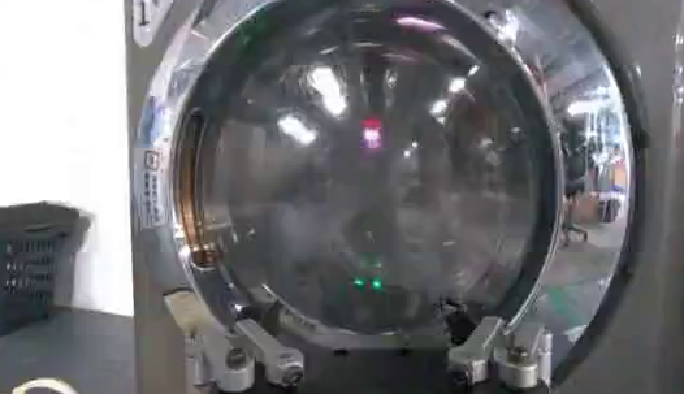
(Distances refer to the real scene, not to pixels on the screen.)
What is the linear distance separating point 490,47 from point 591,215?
200 millimetres

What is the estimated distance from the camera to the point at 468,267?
50.4 centimetres

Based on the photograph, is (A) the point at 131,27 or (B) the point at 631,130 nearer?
(B) the point at 631,130

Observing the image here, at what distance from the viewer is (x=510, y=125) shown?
0.473 meters

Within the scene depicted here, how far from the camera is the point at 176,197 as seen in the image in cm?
55.1

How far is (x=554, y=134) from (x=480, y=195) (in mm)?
104

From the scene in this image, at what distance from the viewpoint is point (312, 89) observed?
1.780 feet

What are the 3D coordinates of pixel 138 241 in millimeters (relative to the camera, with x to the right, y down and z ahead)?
(-269, 58, 567)

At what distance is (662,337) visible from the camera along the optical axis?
43.3 centimetres

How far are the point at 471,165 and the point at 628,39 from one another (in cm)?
19.3

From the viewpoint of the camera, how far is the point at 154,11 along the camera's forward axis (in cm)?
56.6

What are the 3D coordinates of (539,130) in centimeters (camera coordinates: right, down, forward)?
(20.6, -6.9, 44.9)

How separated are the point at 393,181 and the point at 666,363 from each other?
34.6 centimetres

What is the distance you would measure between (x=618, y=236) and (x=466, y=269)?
0.523 ft

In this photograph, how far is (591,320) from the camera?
0.436m

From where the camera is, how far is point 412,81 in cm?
51.3

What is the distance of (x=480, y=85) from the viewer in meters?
0.482

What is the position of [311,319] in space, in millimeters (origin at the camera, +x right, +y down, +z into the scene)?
(-41, 163, 571)

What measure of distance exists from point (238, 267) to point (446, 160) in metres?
0.308
